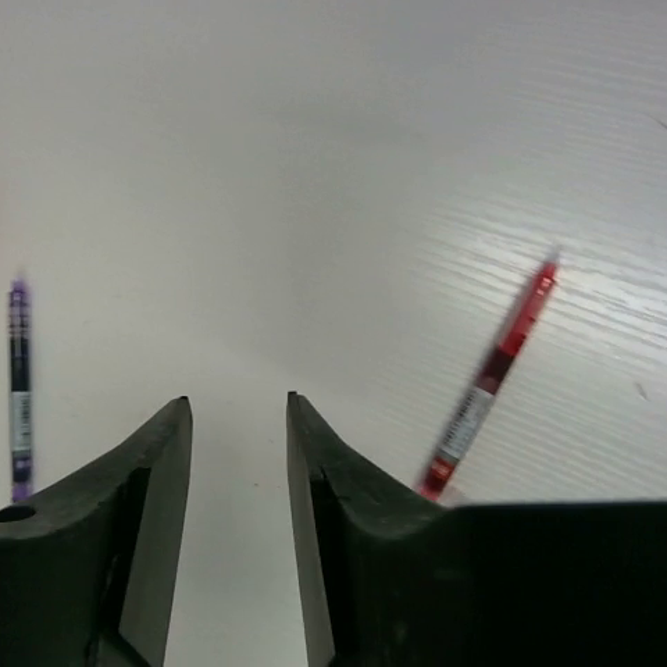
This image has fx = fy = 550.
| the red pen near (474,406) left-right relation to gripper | right |
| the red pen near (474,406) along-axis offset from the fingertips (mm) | 40 |
